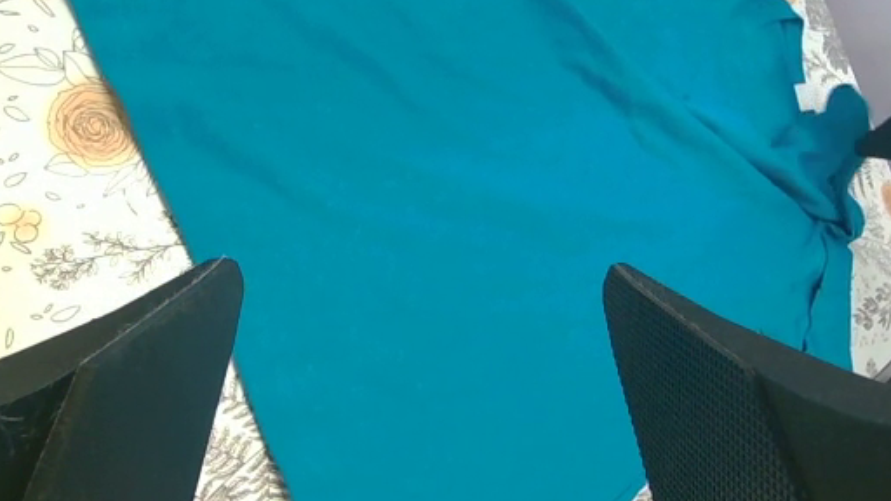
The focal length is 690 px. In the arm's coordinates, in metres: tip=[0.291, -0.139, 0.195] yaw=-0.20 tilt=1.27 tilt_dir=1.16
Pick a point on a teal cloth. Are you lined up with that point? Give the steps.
Teal cloth: pixel (434, 72)
Going straight down, the gripper lands at: (191, 345)
Offset right in the image ≈ 0.119 m
Offset up in the image ≈ 0.163 m
Image right, in the arm's axes = (cos(yaw), sin(yaw)) = (cos(-0.20), sin(-0.20)) = (0.980, -0.199)
Image up, in the arm's axes = (-sin(yaw), cos(yaw)) = (0.199, 0.980)
Move = offset right * image right + offset up * image up = 0.119 * (0.980, -0.199) + 0.163 * (0.199, 0.980) = (0.149, 0.136) m
Goal = tip + move = (0.291, -0.139) + (0.149, 0.136) = (0.440, -0.003) m
Distance to move = sqrt(0.149^2 + 0.136^2) = 0.202 m
Lined up (within 0.02 m)? 0.202 >= 0.02, so no
